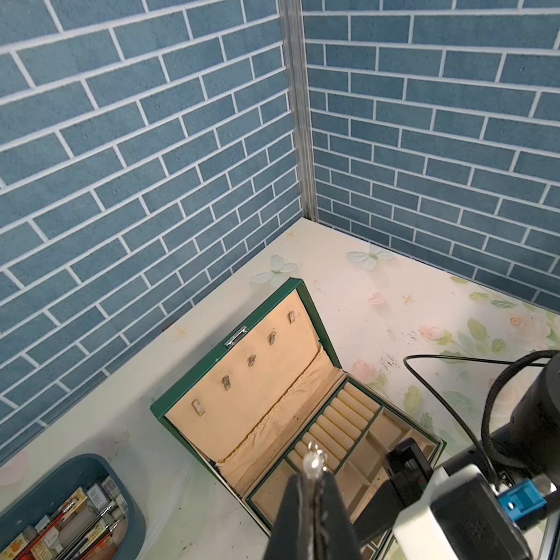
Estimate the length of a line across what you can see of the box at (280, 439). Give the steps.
Actual size: about 22.5 cm
Opposite edges: (227, 487), (352, 378)
Size in the image = sqrt((352 - 227)^2 + (487 - 378)^2) = 166 px
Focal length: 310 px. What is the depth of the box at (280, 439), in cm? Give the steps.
Distance from the camera = focal length * actual size / size in the image = 310 * 22.5 / 166 = 42.0 cm
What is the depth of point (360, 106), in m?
0.66
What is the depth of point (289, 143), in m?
0.79
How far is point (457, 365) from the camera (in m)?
0.56
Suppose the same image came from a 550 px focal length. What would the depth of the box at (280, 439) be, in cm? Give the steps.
Distance from the camera = focal length * actual size / size in the image = 550 * 22.5 / 166 = 74.5 cm
